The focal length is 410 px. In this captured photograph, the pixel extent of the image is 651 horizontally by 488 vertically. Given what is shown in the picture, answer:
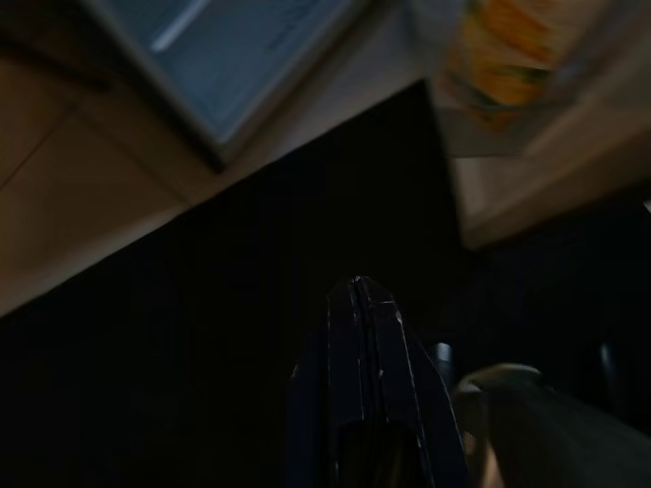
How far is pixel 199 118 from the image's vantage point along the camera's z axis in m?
0.55

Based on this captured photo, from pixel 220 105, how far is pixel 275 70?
0.11 metres

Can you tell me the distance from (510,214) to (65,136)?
808 mm

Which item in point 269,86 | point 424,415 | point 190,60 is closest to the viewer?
point 424,415

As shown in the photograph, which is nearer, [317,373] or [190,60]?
[317,373]

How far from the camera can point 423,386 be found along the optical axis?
0.07 metres

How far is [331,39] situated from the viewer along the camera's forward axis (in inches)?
26.91

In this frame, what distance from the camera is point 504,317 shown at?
2.012 feet

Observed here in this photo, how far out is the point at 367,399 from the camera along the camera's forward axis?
69 millimetres

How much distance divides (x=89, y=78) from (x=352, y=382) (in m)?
0.93

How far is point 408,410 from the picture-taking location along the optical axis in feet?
0.22

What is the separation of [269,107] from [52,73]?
1.552 ft

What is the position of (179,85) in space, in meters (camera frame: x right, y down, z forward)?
(-0.176, -0.192, 0.493)

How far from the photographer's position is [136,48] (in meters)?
0.40

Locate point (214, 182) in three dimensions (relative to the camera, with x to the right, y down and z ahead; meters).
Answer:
(-0.191, -0.106, 0.703)

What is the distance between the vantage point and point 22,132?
0.80 metres

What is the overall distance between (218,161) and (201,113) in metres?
0.11

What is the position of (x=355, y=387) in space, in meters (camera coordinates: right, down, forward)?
(0.005, 0.025, 0.070)

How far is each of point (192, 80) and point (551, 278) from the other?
1.913 ft

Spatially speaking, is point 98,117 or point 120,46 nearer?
point 120,46

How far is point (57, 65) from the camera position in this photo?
2.619 ft

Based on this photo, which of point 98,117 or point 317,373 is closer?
point 317,373

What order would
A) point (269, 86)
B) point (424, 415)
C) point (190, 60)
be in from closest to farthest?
point (424, 415) < point (190, 60) < point (269, 86)
